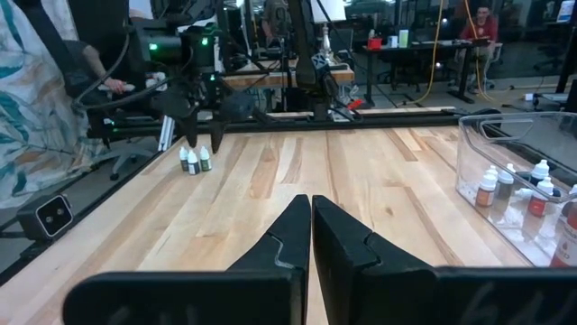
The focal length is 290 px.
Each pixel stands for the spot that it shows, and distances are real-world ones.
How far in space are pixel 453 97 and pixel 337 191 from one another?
354.5cm

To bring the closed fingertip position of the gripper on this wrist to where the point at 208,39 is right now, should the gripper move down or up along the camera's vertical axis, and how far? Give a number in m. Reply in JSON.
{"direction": "up", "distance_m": 0.212}

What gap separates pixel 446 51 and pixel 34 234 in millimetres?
4001

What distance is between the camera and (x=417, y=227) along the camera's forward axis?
0.373 m

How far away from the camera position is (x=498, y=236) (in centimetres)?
34.7

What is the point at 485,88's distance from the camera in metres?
3.547

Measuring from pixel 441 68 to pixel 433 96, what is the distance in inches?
13.72

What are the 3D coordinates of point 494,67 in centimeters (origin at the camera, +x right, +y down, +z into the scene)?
(249.7, -115.3, 355.4)

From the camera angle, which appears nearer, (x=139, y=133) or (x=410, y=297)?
(x=410, y=297)

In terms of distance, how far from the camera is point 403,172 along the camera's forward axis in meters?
0.512

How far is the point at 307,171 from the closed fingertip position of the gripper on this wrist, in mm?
434

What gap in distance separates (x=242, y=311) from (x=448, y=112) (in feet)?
2.780

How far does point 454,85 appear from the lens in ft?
11.741

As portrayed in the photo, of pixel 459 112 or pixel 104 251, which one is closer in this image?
pixel 104 251

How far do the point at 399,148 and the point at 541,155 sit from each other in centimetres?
23.8

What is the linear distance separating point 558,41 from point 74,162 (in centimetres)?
497.7

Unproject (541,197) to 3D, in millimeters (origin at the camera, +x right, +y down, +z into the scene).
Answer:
(262, 35, 303)

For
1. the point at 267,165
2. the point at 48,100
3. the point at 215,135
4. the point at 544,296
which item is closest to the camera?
the point at 544,296

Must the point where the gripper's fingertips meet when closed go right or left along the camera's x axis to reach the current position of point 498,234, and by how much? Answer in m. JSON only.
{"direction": "right", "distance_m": 0.241}

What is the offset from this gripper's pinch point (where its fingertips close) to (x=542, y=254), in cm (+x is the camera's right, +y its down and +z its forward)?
(26.6, 8.0, 21.0)

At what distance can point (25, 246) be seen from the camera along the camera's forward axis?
0.381 metres

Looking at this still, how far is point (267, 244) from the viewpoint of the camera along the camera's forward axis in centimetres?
7.1

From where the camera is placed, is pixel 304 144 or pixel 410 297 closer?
pixel 410 297

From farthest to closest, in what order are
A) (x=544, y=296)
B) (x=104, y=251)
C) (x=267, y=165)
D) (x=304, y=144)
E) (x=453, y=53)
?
(x=453, y=53), (x=304, y=144), (x=267, y=165), (x=104, y=251), (x=544, y=296)

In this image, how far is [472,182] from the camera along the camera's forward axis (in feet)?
1.369

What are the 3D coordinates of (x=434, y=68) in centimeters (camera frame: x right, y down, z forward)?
(172.0, -111.1, 347.4)

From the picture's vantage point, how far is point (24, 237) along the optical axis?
15.53 inches
